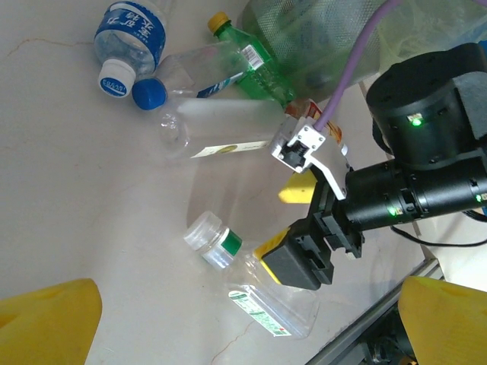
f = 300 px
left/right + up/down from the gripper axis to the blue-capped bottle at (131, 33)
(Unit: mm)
Left by 110 mm, up by 77 mm.
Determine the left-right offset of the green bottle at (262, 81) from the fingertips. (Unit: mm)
Right by 23 mm.
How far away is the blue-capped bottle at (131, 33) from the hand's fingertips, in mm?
278 mm.
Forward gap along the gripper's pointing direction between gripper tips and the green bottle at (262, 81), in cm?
37.3 cm.
